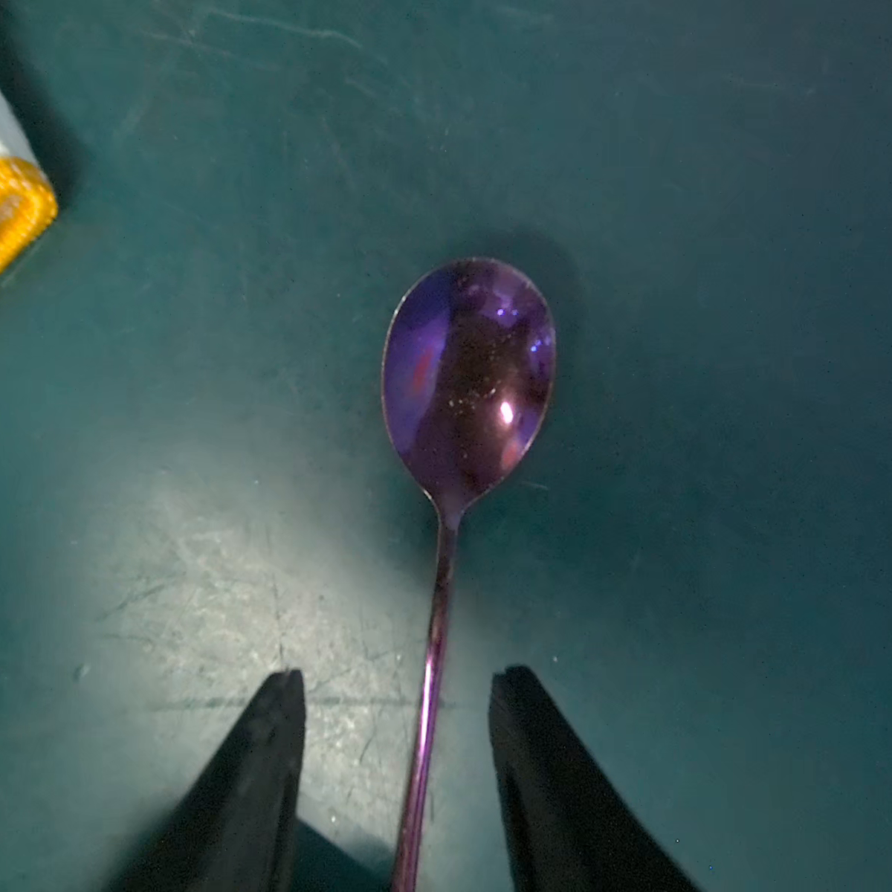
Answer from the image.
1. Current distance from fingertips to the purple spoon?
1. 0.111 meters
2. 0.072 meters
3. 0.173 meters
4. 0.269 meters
2. 0.072 meters
